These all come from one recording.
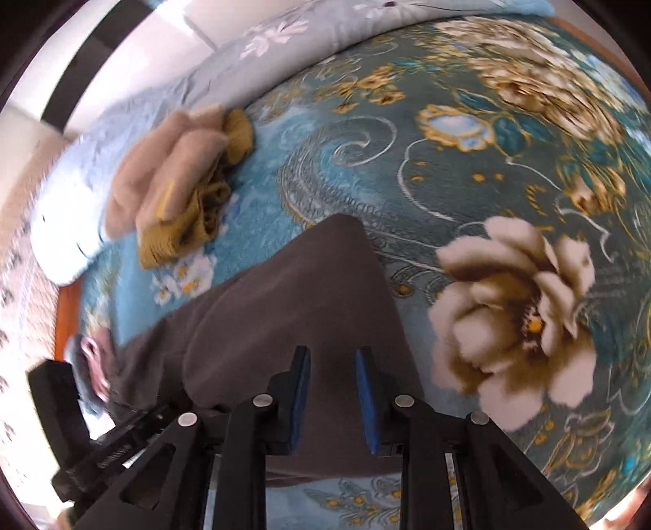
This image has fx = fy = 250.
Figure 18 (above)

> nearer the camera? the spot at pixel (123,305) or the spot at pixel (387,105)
spot at pixel (387,105)
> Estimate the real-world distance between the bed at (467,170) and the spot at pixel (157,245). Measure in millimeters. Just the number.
363
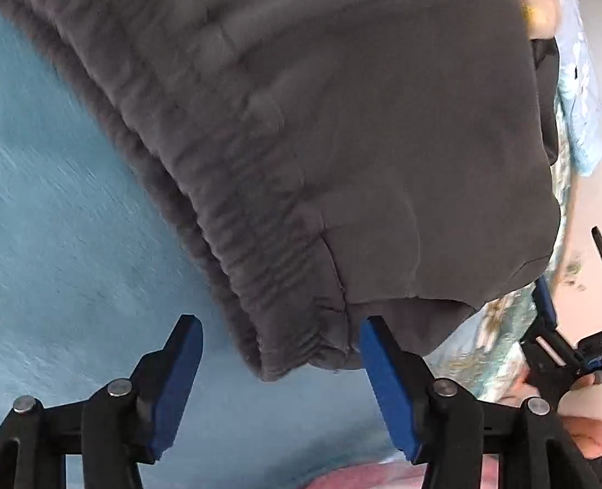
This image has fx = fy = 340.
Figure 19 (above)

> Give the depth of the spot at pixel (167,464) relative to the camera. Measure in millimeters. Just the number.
148
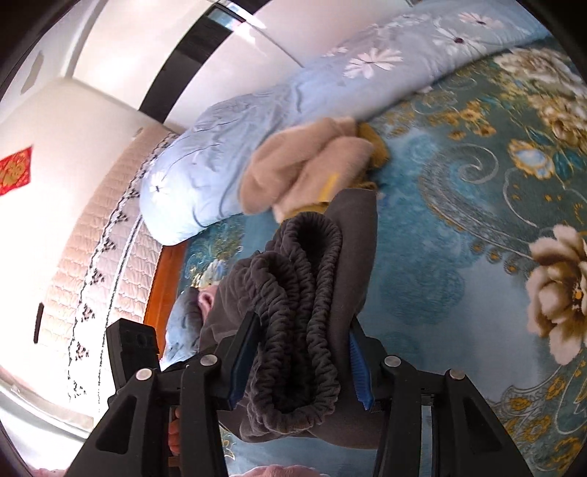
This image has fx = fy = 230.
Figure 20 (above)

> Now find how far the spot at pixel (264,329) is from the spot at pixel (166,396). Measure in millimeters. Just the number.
61
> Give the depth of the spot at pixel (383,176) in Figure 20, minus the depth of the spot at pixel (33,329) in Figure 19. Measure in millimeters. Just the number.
263
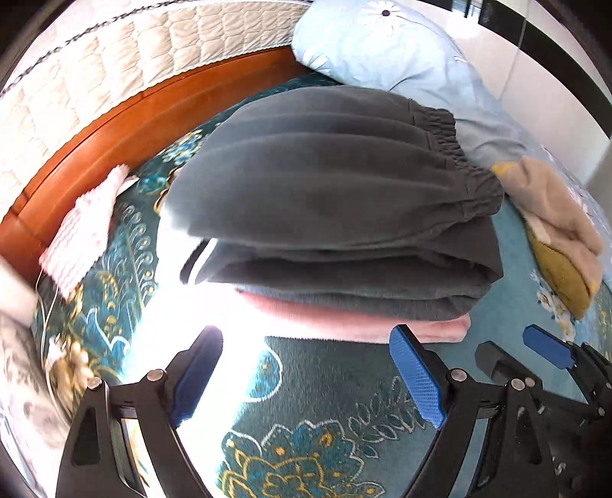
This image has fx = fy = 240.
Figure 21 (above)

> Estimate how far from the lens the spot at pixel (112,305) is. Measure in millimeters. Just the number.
212
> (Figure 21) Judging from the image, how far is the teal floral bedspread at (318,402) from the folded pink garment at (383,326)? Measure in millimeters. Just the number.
89
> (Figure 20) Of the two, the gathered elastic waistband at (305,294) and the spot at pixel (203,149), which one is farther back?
spot at pixel (203,149)
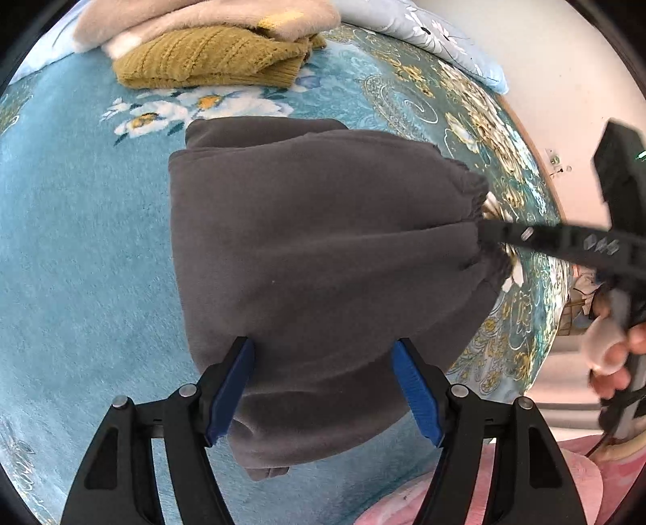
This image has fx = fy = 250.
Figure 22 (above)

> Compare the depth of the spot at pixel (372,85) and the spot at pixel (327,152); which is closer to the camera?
spot at pixel (327,152)
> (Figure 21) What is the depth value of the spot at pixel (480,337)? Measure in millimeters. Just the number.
213
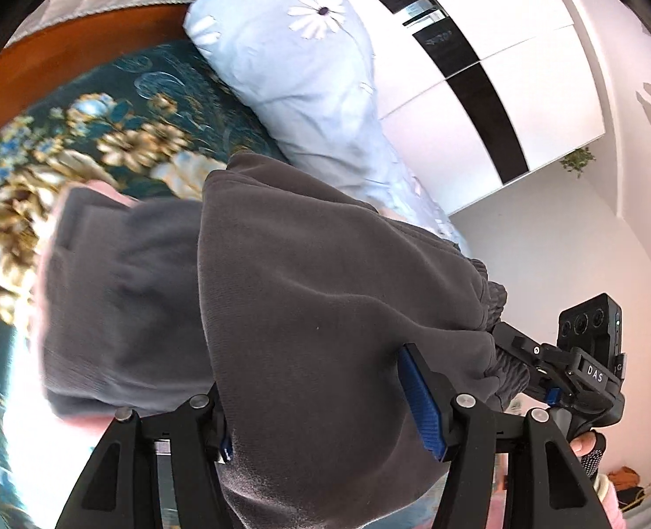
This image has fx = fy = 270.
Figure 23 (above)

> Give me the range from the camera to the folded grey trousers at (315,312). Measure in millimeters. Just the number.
99
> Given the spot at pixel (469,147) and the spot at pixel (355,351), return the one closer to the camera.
spot at pixel (355,351)
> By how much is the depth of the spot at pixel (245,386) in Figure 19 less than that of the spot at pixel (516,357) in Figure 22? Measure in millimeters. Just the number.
97
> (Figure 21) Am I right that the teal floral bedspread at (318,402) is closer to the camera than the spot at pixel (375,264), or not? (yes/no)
No
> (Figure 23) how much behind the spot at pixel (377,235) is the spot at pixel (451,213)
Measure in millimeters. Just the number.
1920
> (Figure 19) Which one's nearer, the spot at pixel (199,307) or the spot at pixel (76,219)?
spot at pixel (76,219)
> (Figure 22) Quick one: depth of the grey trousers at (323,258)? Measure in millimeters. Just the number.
116
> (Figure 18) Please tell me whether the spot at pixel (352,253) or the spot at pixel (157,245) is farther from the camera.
spot at pixel (157,245)
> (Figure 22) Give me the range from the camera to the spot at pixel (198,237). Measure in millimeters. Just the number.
109
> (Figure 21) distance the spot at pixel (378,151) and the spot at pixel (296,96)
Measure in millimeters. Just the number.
81
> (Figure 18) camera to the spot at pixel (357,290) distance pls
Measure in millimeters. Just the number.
173
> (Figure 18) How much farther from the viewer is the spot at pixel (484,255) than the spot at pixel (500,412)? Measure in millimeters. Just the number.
31
